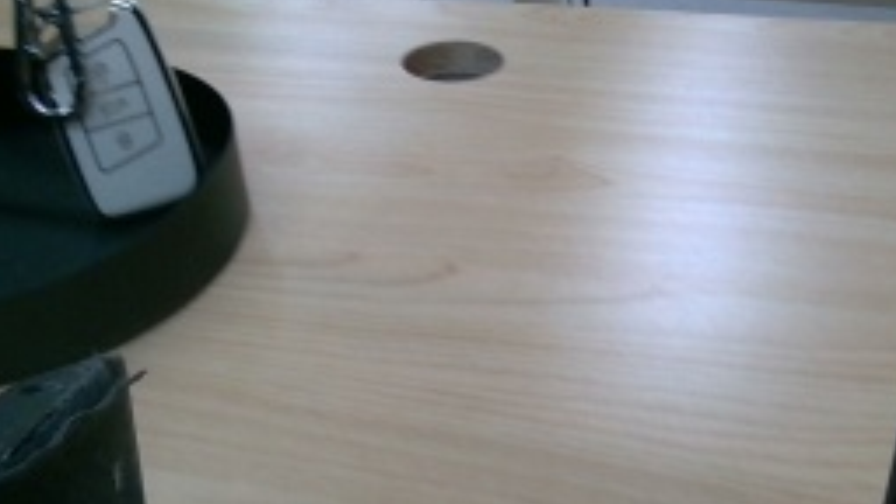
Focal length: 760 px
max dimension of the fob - 5.6 centimeters
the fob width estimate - 3.9 centimeters
